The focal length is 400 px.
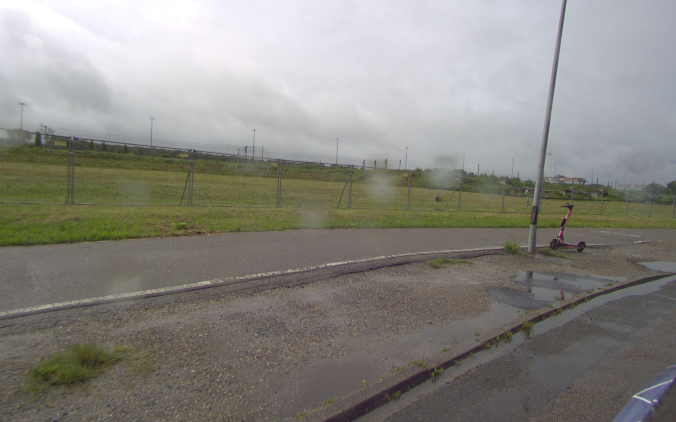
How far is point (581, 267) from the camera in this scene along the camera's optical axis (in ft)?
28.4

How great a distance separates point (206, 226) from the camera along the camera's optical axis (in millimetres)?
8407

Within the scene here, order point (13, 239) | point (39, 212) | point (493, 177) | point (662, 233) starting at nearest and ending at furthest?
point (13, 239)
point (39, 212)
point (662, 233)
point (493, 177)

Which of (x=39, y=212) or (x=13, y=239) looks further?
(x=39, y=212)

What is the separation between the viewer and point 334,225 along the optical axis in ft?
34.4

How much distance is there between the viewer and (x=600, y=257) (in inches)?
392

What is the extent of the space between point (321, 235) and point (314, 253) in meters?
1.86

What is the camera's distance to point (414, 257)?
7.70 metres

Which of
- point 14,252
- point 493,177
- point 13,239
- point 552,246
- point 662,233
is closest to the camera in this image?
point 14,252

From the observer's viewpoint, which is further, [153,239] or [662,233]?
[662,233]

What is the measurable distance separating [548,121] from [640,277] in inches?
155

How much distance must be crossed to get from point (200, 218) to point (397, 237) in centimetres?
472

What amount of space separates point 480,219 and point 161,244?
12262mm

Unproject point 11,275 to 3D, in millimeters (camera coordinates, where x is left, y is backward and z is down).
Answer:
(3692, -4445, 702)

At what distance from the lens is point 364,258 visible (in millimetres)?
7074

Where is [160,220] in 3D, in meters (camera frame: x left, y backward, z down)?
(3.84, -8.58, 0.21)

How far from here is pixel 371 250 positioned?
25.7ft

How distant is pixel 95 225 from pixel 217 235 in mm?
2305

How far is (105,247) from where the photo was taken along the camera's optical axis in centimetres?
607

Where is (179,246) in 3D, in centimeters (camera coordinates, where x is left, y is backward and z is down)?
(266, -668, 58)

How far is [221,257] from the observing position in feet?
20.1

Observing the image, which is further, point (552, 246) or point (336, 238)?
point (552, 246)

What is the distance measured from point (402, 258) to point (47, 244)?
5806mm
